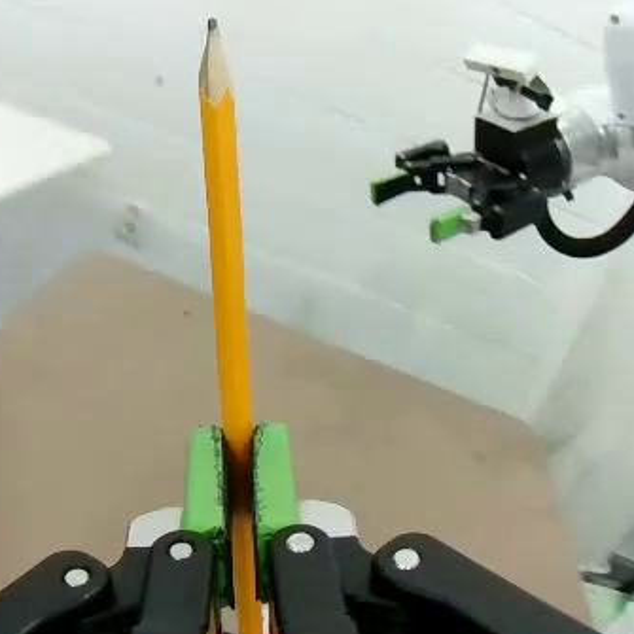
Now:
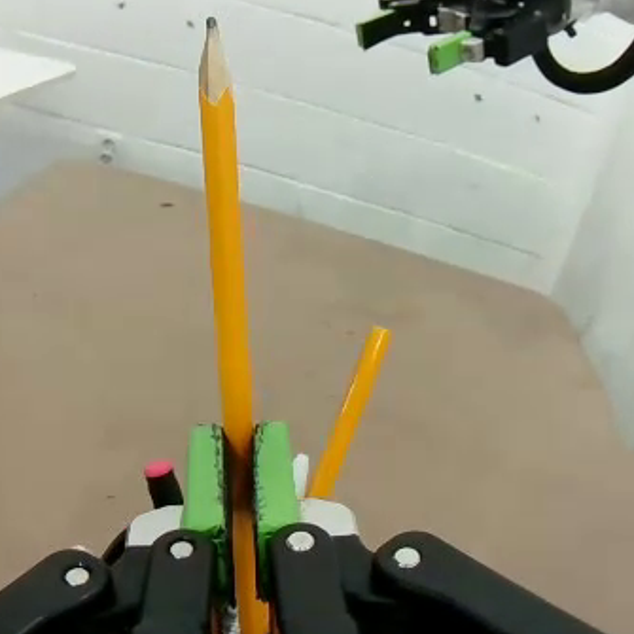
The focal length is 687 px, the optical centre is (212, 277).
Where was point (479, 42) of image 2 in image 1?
[477, 218]
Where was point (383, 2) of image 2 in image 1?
[398, 160]
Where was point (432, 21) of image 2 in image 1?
[441, 181]
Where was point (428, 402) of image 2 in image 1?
[396, 525]
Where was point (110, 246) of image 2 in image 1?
[130, 354]
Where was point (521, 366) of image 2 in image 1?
[487, 493]
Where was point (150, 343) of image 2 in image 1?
[158, 454]
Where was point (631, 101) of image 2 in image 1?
out of view
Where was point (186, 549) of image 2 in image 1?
on the gripper
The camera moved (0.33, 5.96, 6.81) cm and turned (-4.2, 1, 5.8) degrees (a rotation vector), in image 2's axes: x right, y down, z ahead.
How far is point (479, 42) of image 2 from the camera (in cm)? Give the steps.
In image 1: (477, 218)
Lens distortion: too large to triangulate
Depth by eye ≈ 43.7 cm
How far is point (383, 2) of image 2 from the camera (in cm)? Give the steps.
In image 1: (398, 160)
Lens distortion: too large to triangulate
Depth by eye ≈ 52.1 cm
